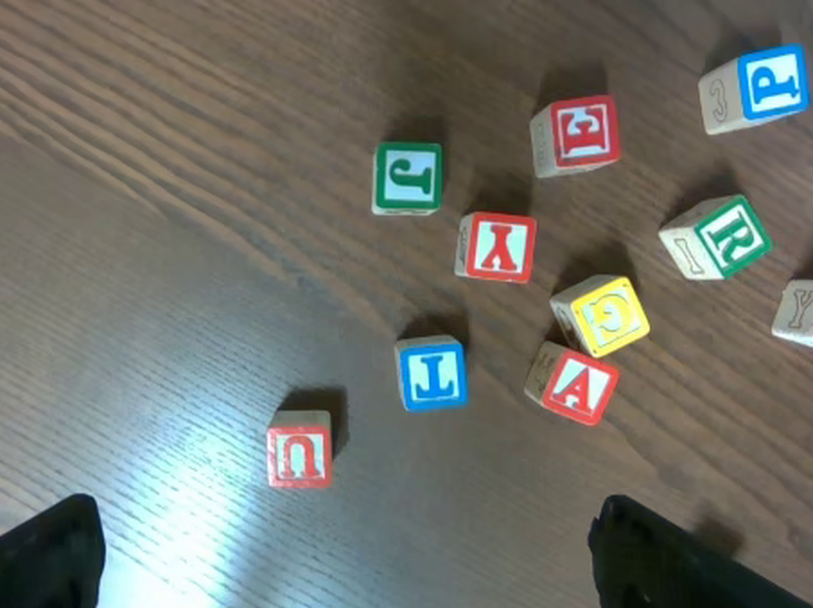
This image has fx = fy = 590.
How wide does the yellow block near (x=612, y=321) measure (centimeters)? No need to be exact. Roughly 3 cm.
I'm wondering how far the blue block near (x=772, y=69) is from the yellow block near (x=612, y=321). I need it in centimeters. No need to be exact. Roughly 13 cm.
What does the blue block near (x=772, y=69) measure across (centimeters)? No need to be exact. Roughly 3 cm.
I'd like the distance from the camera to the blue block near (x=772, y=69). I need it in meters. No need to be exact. Roughly 0.26 m.
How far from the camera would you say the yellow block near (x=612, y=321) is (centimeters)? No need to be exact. Roughly 27 cm.
